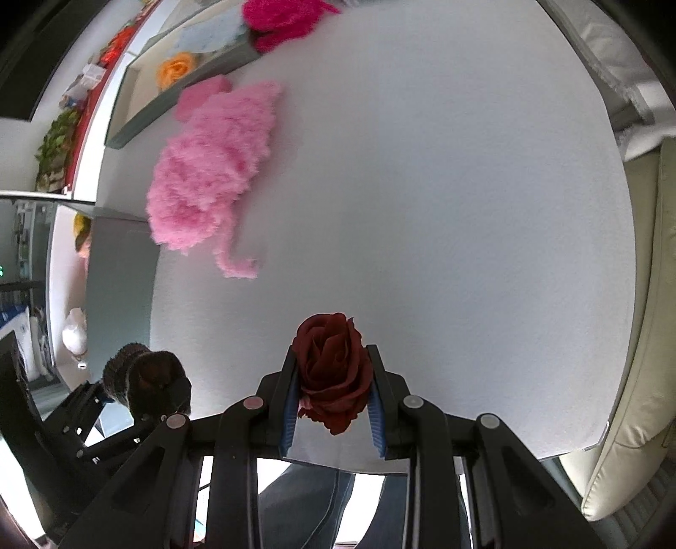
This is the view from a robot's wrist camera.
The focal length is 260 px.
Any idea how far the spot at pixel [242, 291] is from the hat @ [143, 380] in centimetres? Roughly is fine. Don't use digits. twelve centimetres
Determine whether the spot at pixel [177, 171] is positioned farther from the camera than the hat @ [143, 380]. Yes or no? yes
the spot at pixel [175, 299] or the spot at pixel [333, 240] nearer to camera the spot at pixel [333, 240]
